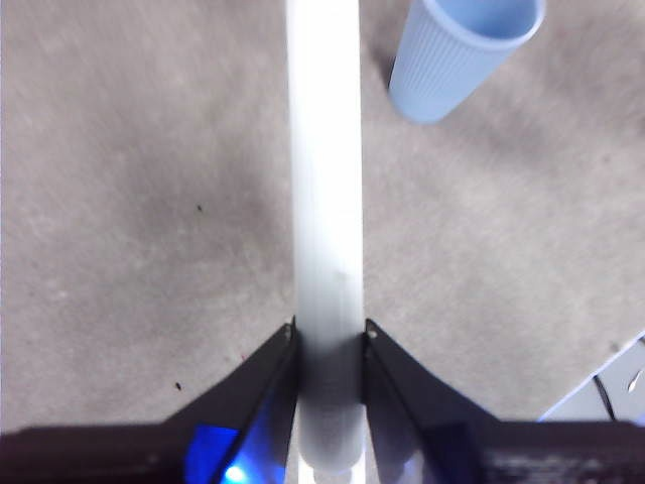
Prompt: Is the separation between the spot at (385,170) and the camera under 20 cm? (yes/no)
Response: no

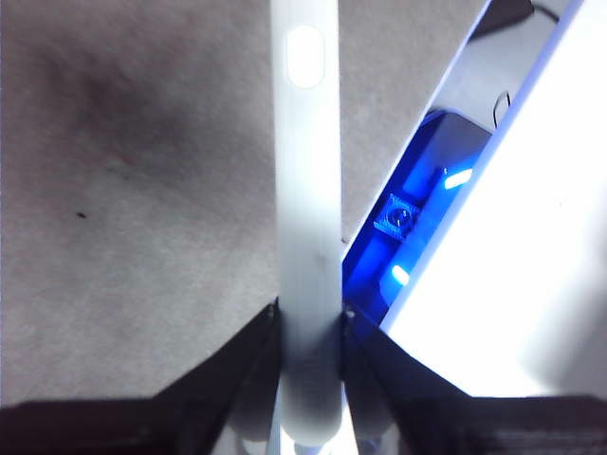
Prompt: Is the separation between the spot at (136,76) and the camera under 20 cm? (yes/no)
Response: no

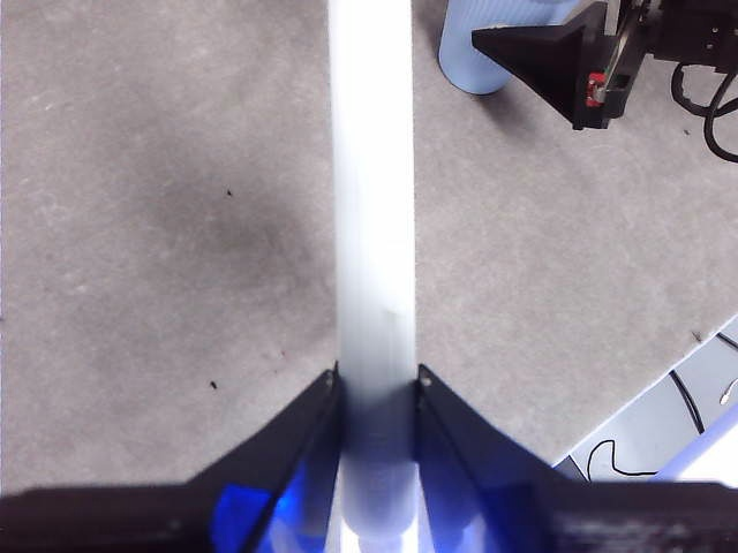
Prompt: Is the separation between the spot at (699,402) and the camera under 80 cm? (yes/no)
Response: no

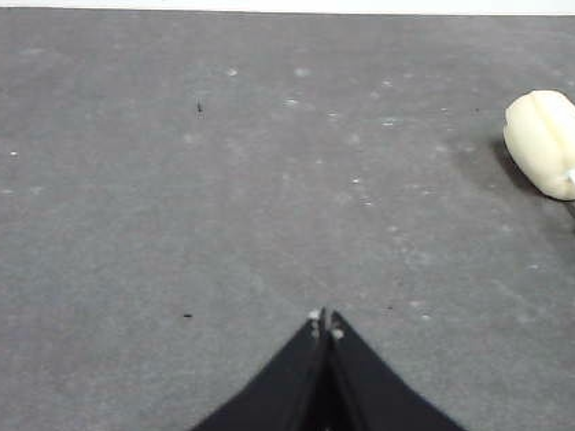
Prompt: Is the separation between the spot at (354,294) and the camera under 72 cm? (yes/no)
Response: yes

